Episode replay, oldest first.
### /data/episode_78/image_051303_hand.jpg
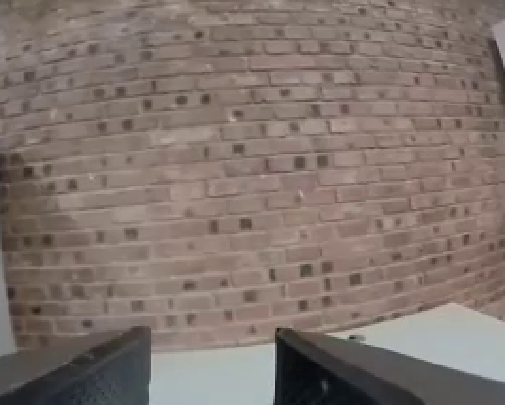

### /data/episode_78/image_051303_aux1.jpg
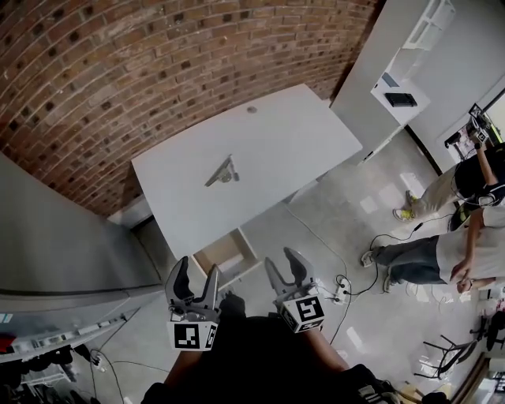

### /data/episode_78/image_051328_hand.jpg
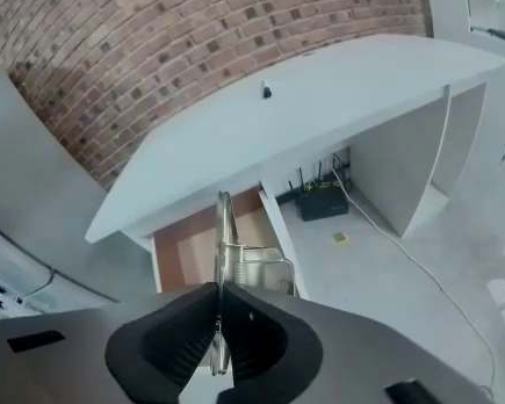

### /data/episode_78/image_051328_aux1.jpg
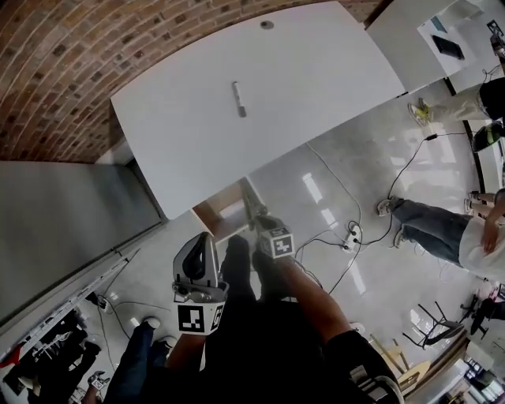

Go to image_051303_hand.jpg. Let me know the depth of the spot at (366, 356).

That's 71 millimetres.

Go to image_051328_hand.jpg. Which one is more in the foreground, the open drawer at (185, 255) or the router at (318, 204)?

The open drawer is nearer the lens.

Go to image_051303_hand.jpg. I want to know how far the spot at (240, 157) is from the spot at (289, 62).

approx 378 millimetres

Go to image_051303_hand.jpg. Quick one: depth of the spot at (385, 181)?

I'd estimate 979 millimetres.

